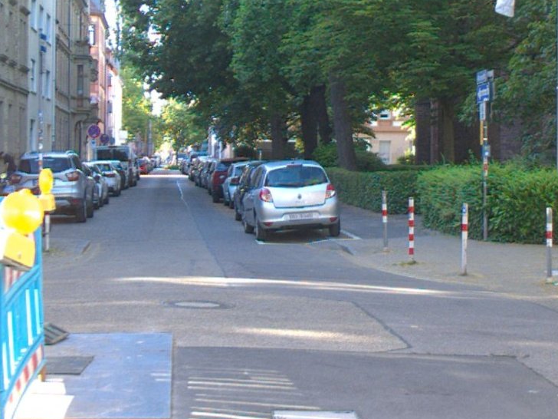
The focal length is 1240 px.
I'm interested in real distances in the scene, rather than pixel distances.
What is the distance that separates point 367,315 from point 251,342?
7.96ft

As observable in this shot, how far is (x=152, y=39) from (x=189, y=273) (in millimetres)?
49540

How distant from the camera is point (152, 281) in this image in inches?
587

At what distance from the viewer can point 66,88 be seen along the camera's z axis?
7821 centimetres

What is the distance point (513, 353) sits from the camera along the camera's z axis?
982 cm

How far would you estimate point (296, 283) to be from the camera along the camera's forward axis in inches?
587

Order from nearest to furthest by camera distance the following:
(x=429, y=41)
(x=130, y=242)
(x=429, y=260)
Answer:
1. (x=429, y=260)
2. (x=130, y=242)
3. (x=429, y=41)

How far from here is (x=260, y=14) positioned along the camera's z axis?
37547 mm

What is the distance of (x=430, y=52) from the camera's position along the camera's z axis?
30648mm

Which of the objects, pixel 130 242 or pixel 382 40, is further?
pixel 382 40

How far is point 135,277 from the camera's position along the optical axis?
15386mm

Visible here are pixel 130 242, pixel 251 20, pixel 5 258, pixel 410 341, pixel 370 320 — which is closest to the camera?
pixel 5 258

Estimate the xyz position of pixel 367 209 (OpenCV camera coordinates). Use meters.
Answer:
(2.38, -0.01, 33.34)

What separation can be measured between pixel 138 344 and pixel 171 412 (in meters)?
2.47

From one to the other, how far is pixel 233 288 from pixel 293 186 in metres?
10.5

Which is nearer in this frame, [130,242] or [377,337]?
[377,337]

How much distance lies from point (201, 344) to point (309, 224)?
49.9 feet

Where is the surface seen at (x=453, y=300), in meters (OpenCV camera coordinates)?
(1.90, 0.95, 13.52)

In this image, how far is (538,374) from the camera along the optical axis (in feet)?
29.1

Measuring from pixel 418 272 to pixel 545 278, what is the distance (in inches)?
75.1

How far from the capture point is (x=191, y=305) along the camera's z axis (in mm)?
12100

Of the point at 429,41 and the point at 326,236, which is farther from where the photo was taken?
the point at 429,41

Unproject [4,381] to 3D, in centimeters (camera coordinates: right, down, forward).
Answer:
(-128, 76, 585)
